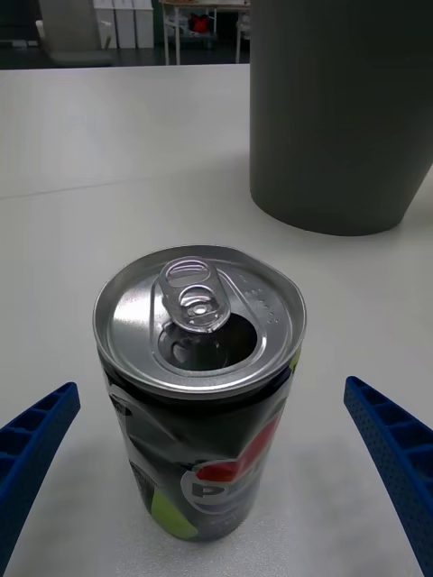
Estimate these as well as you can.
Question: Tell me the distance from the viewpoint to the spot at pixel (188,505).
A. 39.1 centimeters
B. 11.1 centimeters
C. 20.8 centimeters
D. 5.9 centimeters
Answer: B

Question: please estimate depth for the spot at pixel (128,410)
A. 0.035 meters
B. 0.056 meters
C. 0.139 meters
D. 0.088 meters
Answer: D

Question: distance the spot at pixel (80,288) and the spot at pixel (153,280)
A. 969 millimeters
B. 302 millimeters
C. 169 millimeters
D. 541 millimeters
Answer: C

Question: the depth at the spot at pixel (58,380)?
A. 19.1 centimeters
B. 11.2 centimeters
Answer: A

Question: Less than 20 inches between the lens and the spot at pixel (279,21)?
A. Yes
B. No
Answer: A

